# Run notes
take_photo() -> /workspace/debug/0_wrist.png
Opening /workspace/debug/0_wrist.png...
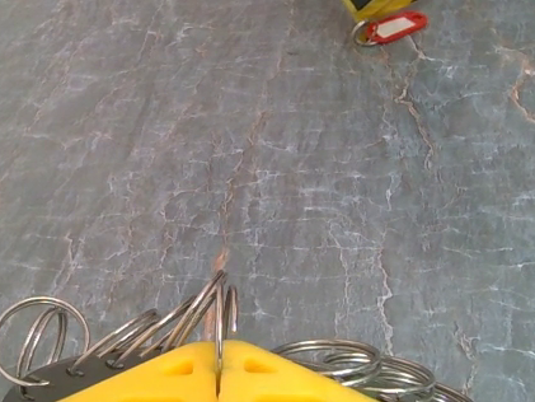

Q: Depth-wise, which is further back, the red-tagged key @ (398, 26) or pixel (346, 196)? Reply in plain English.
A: The red-tagged key @ (398, 26) is the more distant one.
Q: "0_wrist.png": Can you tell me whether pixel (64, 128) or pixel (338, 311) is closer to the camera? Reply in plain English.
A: That would be pixel (338, 311).
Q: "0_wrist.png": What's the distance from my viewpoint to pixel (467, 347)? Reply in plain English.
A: Pixel (467, 347) sits about 23 centimetres away.
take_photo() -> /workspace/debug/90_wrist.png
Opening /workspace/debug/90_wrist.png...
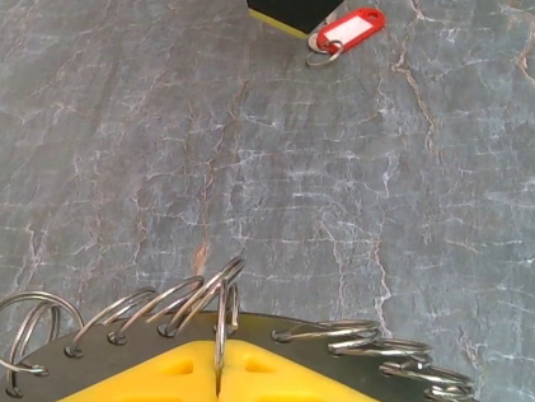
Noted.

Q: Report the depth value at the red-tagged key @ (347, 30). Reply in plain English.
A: That's 31 centimetres.
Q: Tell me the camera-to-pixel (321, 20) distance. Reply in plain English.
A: Roughly 25 centimetres from the viewpoint.
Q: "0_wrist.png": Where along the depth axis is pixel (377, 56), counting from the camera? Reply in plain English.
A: The depth is 36 centimetres.
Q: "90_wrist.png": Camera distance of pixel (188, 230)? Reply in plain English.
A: That's 25 centimetres.
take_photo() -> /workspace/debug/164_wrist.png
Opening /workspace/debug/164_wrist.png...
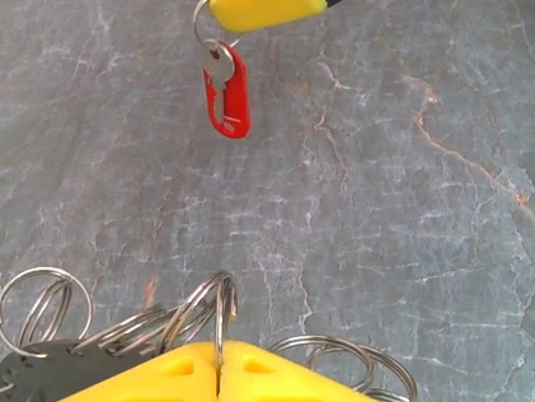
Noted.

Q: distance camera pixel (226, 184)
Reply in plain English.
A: About 32 centimetres.
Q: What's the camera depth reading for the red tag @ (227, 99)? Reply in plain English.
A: 21 centimetres.
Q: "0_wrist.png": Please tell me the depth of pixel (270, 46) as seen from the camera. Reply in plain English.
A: Its depth is about 38 centimetres.
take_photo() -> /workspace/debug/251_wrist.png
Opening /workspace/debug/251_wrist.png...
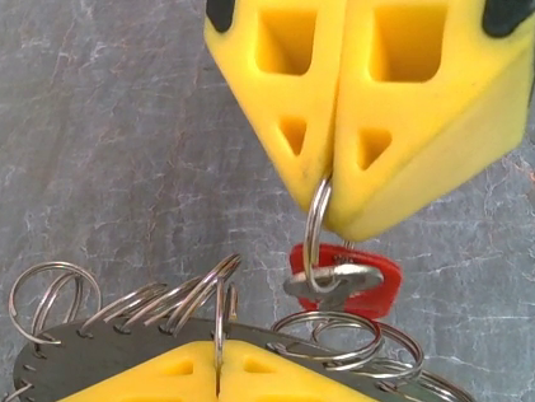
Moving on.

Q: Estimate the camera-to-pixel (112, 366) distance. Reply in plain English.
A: 10 centimetres from the camera.
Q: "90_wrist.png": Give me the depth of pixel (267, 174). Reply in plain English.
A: Approximately 26 centimetres.
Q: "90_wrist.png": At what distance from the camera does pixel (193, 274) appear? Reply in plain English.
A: Roughly 24 centimetres.
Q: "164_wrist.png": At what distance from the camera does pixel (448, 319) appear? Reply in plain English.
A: Approximately 26 centimetres.
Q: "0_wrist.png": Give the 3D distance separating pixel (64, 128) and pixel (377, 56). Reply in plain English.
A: About 23 centimetres, straight-line.
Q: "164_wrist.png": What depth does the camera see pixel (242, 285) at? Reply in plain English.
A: Around 27 centimetres.
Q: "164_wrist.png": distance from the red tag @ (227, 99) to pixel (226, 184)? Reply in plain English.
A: Around 12 centimetres.
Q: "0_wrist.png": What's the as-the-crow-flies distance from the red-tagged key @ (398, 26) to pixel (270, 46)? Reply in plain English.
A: Close to 9 centimetres.
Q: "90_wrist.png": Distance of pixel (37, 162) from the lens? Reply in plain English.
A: Roughly 28 centimetres.
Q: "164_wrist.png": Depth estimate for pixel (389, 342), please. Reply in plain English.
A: Roughly 25 centimetres.
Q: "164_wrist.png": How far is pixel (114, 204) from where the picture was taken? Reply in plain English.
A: Pixel (114, 204) sits about 31 centimetres away.
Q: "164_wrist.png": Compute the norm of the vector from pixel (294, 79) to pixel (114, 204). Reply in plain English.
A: Straight line: 17 centimetres.
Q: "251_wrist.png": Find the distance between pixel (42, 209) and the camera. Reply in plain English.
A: Roughly 30 centimetres from the viewpoint.
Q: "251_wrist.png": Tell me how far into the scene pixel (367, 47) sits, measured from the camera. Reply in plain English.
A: Pixel (367, 47) sits about 7 centimetres away.
